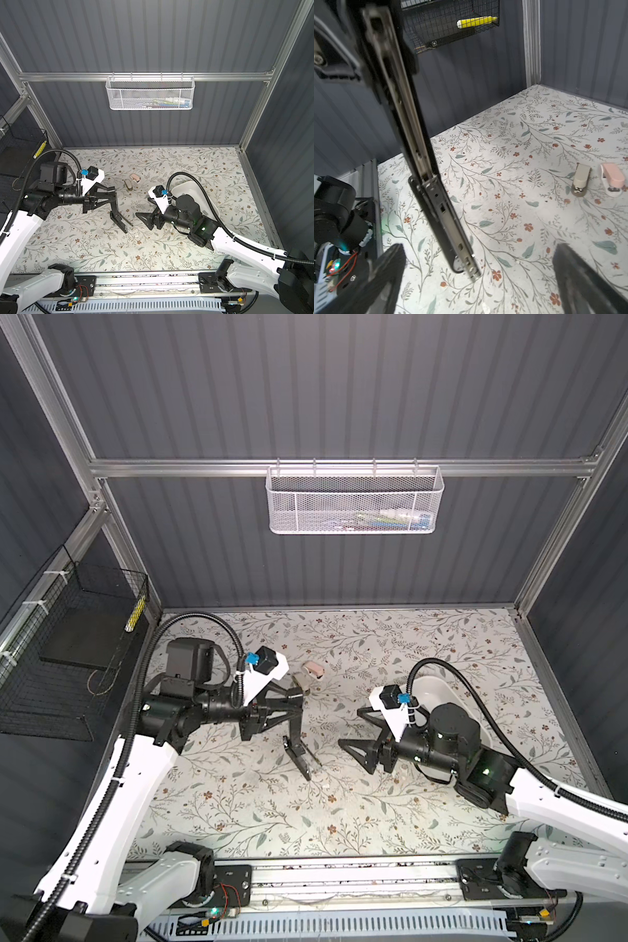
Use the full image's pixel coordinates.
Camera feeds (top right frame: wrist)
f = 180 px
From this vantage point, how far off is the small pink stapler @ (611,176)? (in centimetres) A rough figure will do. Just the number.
31
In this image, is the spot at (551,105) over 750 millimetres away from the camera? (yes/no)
No
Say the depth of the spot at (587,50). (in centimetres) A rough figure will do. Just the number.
54
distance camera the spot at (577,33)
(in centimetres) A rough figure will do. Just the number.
54
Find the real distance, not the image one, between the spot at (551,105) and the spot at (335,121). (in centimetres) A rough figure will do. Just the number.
70
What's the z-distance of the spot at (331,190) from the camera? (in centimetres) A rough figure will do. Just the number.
34
